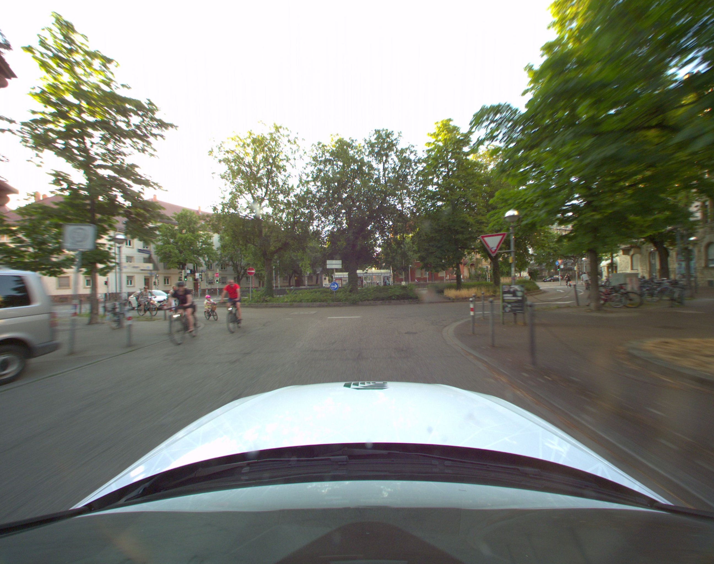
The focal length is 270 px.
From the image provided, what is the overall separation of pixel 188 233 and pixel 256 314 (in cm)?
4368

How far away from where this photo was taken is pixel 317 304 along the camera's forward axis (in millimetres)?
17859

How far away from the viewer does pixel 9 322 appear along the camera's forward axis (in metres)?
4.58

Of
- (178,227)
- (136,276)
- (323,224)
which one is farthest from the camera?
(178,227)

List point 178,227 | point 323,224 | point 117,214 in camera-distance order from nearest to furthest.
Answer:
point 117,214
point 323,224
point 178,227

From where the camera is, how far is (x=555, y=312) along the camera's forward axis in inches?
414

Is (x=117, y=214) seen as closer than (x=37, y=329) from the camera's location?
No

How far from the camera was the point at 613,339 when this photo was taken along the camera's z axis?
580 cm

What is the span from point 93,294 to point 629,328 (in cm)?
1893

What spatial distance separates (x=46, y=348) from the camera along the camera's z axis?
16.9ft

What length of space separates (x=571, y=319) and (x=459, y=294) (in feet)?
32.2

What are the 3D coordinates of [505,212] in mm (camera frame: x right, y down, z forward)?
(4932, -2313, 9212)

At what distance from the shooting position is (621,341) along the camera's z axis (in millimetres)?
5331

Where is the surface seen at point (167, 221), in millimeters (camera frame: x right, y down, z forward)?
(-8431, -2547, 11593)

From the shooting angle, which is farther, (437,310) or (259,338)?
(437,310)

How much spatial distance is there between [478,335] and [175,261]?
47.5 m

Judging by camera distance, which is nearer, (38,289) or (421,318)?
(38,289)

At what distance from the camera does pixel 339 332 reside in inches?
312

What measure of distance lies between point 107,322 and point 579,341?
1689 centimetres

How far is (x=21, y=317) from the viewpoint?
15.5ft

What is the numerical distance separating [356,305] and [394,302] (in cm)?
255

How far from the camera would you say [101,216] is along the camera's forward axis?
11909 millimetres

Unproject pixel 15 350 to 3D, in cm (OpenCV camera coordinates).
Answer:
(-607, 121, 468)
